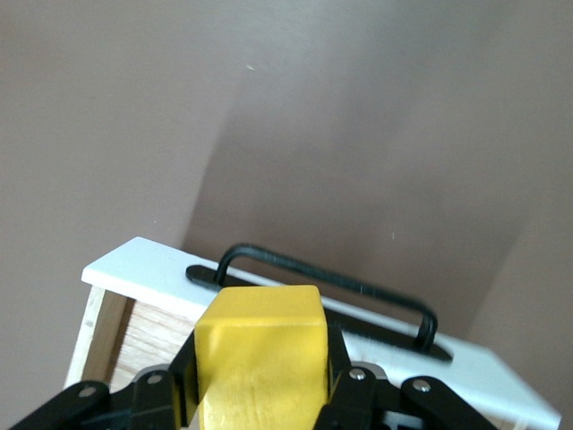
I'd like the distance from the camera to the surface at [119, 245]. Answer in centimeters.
39.5 centimeters.

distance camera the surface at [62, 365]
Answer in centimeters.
42.3 centimeters.

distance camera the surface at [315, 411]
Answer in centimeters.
13.2 centimeters.

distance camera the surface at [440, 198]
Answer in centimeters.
38.0 centimeters.

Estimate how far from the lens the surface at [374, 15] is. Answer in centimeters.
34.1 centimeters.

